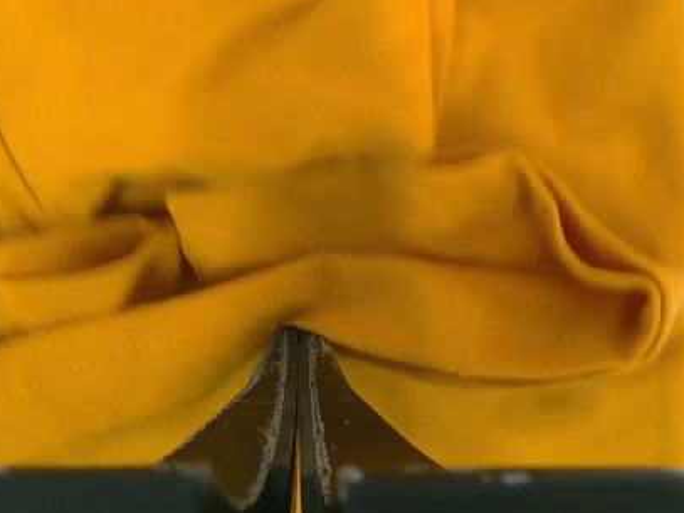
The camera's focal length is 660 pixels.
- What's the z-distance of the t-shirt at 328,254 from the camera?
- 135 millimeters
- i need the depth for the spot at pixel 263,110
- 129 millimeters
- What's the camera depth reading for the spot at pixel 308,354?
- 128 millimeters
- Need depth of the spot at pixel 669,199 from the camera.
- 138 millimeters
- Determine the distance from the spot at pixel 308,354 to the t-shirt at 328,254.
- 21 millimeters
- How far apart are the spot at pixel 494,120 and the spot at pixel 570,61 in real space, point to point?
- 19 millimeters
- Which would the camera see as farther away: the spot at pixel 659,243 or the spot at pixel 333,468?
- the spot at pixel 659,243
- The spot at pixel 659,243 and the spot at pixel 263,110: distance?
- 86 millimeters
